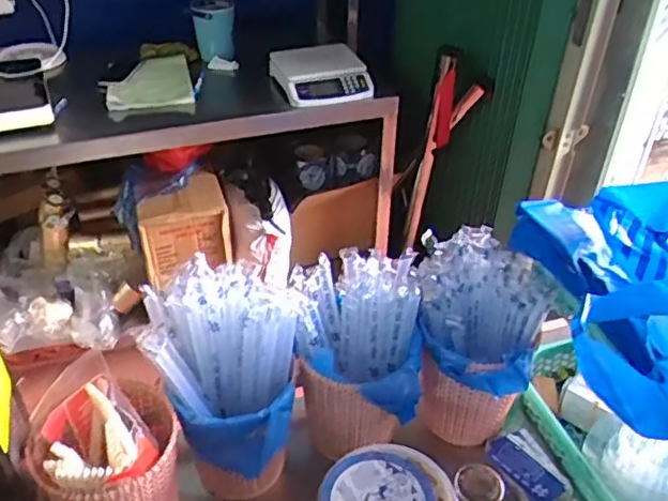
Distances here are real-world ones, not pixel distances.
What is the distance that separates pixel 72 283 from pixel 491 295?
1.457 meters

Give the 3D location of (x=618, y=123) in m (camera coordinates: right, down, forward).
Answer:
(0.838, -0.374, 1.916)

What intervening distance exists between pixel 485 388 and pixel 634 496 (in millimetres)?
212

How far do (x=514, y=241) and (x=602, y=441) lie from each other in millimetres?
286

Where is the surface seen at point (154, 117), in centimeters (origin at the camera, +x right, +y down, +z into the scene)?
(-46.8, -34.8, 169.4)

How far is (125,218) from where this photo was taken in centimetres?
180.0

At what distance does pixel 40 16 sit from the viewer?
1.767m

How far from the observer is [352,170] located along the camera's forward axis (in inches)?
80.42

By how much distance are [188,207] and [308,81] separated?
1.478 feet

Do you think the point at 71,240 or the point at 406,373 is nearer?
the point at 406,373

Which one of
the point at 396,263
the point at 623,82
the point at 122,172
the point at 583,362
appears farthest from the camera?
the point at 122,172

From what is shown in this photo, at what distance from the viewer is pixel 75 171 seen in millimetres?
1943

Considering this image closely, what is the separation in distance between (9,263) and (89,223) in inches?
10.92

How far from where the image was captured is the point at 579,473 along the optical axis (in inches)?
30.60

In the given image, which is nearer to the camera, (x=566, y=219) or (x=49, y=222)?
(x=566, y=219)

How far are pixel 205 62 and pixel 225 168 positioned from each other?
322 millimetres

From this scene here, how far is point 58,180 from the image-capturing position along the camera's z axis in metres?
1.872

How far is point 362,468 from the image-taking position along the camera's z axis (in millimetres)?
584

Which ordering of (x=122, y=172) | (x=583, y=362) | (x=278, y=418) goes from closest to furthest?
1. (x=583, y=362)
2. (x=278, y=418)
3. (x=122, y=172)

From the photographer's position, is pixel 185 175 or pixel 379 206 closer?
pixel 185 175

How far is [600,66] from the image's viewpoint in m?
1.572

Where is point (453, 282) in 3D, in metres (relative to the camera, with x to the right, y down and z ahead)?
(0.133, 0.035, 0.725)

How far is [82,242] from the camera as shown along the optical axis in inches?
72.40
